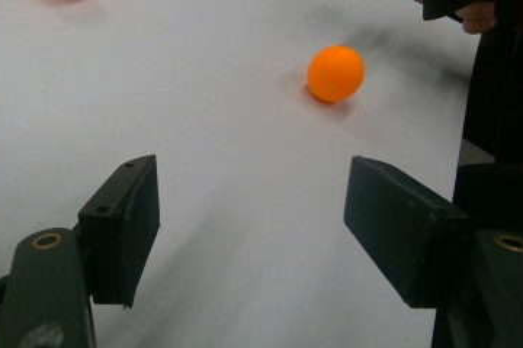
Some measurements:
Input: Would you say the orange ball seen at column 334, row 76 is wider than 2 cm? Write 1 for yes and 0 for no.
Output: 1
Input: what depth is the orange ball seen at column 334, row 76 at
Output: 21.8 cm
